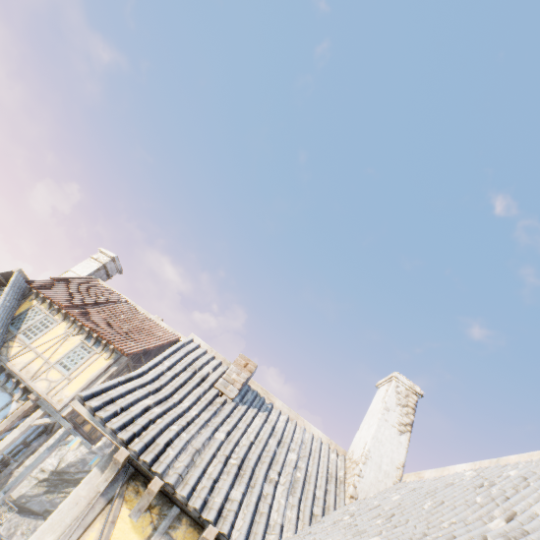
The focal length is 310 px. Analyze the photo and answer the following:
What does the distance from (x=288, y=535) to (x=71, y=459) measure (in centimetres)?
4508

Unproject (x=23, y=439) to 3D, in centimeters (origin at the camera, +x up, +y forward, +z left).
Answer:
(-722, 1289, 1042)

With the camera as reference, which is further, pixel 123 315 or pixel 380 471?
pixel 123 315

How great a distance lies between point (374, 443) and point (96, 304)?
14510mm

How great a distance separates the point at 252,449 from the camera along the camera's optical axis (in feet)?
19.9

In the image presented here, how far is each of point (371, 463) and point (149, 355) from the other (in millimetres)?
11734

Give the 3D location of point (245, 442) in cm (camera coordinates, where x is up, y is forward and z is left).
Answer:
(-347, 609, 49)

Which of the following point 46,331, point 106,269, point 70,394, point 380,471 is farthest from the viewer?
point 106,269

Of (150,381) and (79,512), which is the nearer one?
(79,512)

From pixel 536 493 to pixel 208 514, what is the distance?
3923mm

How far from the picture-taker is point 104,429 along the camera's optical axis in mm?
4680

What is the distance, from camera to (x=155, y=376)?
6.28 metres

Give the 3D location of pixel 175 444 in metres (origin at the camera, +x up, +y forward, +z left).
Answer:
(-2.91, 5.04, 1.56)

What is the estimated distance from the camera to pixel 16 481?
1236 cm

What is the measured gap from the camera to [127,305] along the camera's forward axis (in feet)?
57.0

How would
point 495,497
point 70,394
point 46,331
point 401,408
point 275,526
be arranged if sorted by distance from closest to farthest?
point 495,497 → point 275,526 → point 401,408 → point 70,394 → point 46,331

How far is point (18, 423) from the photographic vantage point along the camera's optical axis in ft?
40.3

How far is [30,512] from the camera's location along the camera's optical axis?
3458 centimetres

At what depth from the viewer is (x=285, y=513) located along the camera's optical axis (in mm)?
5125

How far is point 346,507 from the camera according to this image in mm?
5819

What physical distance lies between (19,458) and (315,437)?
529 inches

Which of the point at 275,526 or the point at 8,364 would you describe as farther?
the point at 8,364

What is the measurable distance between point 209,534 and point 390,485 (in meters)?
4.36
